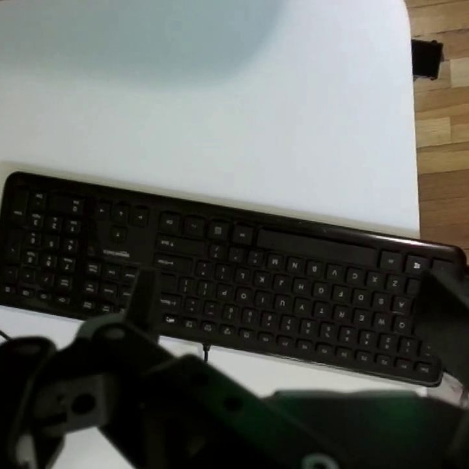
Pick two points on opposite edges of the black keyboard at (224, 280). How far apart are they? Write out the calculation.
Physical span ≈ 13.5 cm
Endpoints: (213, 344), (238, 209)
Span in pixels = √((238 - 213)² + (344 - 209)²) = 137 px
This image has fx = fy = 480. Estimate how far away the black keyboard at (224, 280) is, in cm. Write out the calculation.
Depth = focal length · physical span / span in pixels = 480 · 13.5 / 137 = 47.3 cm
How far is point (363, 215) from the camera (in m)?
0.460
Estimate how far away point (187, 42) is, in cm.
45.1
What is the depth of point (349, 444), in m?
0.083
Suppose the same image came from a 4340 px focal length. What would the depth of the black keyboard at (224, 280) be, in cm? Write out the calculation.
Depth = focal length · physical span / span in pixels = 4340 · 13.5 / 137 = 427.7 cm
